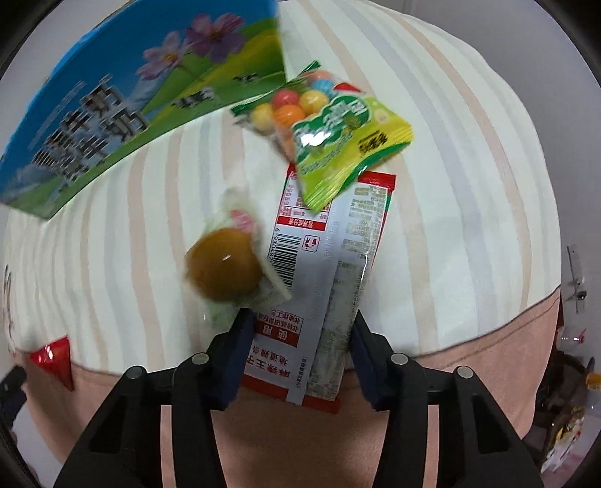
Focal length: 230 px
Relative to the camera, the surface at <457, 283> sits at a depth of eleven centimetres.
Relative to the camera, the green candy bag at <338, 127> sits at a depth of eleven centimetres.
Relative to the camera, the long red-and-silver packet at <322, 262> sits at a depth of eleven centimetres.
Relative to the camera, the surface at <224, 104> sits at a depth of fourteen centimetres.
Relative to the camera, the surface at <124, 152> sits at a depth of fourteen centimetres.
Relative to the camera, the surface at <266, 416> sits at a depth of eleven centimetres.
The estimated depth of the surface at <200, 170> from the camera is fourteen centimetres.
